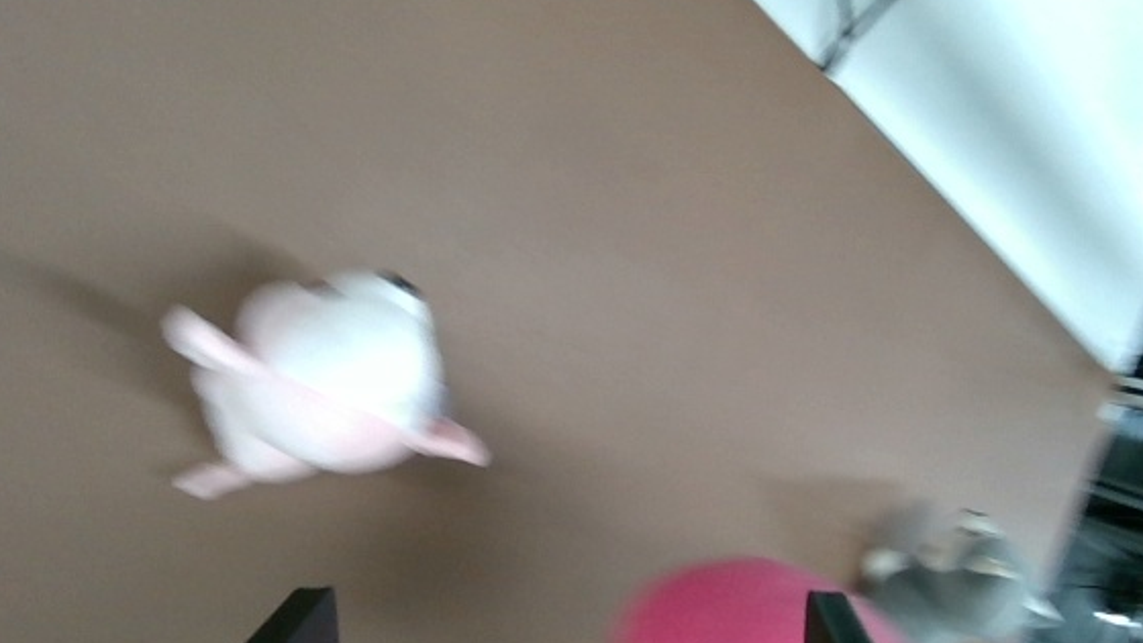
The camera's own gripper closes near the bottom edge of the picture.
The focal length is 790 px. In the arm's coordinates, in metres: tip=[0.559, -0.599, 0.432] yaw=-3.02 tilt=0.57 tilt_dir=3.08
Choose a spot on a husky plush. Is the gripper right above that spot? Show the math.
Husky plush: at (325, 378)
Spot straight below the gripper: (307, 383)
Error right in the picture ≈ 0.008 m
Error up in the picture ≈ 0.001 m
Picture right, in the arm's axes = (cos(yaw), sin(yaw)) = (cos(-3.02), sin(-3.02)) = (-0.993, -0.121)
Picture up, in the arm's axes = (-sin(yaw), cos(yaw)) = (0.121, -0.993)
Move = error right * picture right + error up * picture up = 0.008 * (-0.993, -0.121) + 0.001 * (0.121, -0.993) = (-0.008, -0.002) m
Goal = tip + move = (0.559, -0.599) + (-0.008, -0.002) = (0.551, -0.601) m
Distance to move = sqrt((-0.008)^2 + (-0.002)^2) = 0.008 m
Lined up (within 0.02 m)? 0.008 < 0.02, so yes
